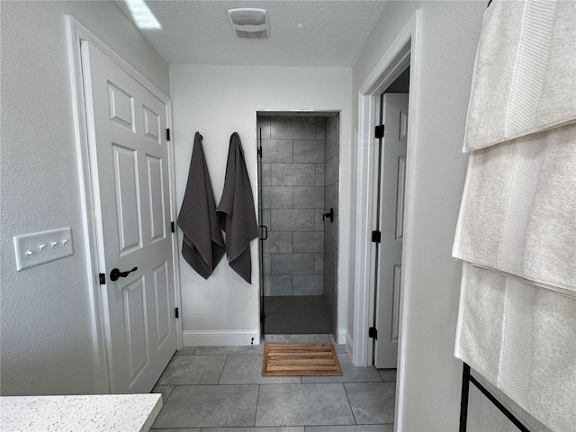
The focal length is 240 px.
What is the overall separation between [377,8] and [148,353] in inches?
101

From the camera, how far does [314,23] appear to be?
4.72 feet

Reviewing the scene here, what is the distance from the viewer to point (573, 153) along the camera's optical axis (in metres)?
0.39

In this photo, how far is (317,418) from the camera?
142cm

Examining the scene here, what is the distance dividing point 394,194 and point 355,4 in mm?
1152

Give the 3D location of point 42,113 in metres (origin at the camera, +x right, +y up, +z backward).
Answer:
(-0.95, 0.39, -0.91)

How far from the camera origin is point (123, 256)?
4.41 ft

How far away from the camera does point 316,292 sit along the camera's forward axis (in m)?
3.13

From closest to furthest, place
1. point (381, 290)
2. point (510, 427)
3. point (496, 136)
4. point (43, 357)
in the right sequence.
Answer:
point (496, 136), point (510, 427), point (43, 357), point (381, 290)

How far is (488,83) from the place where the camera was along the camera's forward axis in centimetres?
53

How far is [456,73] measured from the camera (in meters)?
0.76

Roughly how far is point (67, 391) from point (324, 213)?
248 cm

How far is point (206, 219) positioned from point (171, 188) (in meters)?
0.40

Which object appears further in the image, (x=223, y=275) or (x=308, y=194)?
(x=308, y=194)

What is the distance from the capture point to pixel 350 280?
202 cm

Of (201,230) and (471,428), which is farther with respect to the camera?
(201,230)

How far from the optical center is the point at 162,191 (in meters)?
1.79

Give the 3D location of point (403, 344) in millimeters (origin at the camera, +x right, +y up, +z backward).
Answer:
(545, -604, -1108)

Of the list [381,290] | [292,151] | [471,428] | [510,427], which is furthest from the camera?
[292,151]

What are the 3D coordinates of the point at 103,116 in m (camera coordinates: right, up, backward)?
(-0.94, 0.50, -1.19)

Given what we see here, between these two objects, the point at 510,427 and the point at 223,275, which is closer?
the point at 510,427

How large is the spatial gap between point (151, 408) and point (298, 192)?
2.63m

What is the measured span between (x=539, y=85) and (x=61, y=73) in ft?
5.14
